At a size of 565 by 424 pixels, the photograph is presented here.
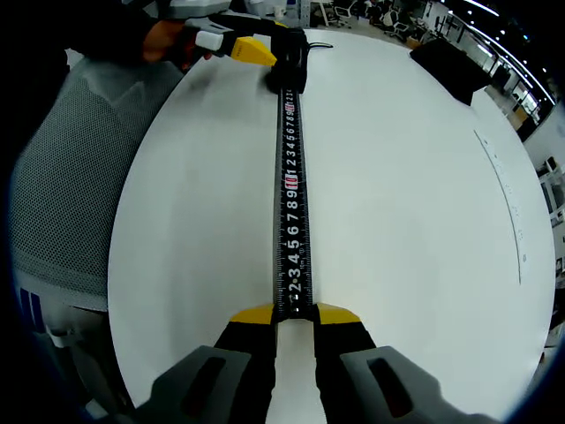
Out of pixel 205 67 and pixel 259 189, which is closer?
pixel 259 189

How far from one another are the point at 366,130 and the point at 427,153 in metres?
0.083

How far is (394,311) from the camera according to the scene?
0.119 m

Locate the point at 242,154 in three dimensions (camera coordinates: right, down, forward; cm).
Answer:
(-4.6, -6.0, 17.1)

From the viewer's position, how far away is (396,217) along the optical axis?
145mm

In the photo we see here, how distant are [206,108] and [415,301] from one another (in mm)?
319

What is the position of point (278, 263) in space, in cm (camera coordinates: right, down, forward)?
(-0.7, 3.1, 12.0)

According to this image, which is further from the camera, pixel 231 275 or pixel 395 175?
pixel 395 175

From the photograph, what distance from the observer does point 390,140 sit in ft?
0.573

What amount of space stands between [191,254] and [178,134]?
0.508 ft

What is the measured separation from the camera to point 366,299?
0.124m

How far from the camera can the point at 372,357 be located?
50 millimetres

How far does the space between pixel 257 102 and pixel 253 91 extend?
0.030 m

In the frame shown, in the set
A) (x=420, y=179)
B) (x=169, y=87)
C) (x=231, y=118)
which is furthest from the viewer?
(x=169, y=87)

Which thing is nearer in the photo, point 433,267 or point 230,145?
point 433,267

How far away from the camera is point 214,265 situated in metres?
0.136

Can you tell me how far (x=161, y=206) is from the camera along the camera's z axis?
15.6 centimetres

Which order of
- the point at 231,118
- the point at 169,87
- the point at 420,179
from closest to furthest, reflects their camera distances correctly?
the point at 420,179 → the point at 231,118 → the point at 169,87

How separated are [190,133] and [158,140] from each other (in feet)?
0.183

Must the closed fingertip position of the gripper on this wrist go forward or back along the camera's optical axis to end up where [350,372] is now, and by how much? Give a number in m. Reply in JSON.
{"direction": "back", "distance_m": 0.081}

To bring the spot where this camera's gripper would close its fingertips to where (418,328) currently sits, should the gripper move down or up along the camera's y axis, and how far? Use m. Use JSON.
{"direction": "down", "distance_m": 0.034}

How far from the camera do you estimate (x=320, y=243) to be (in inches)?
5.51

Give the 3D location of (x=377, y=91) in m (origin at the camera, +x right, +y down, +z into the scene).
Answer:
(0.131, -0.186, 0.211)

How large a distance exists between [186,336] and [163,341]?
3.0cm

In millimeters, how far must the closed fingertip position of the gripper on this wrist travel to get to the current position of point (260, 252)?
45

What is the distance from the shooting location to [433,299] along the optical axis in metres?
0.118

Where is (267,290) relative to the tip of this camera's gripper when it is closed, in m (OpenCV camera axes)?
(-0.020, -0.008, 0.004)
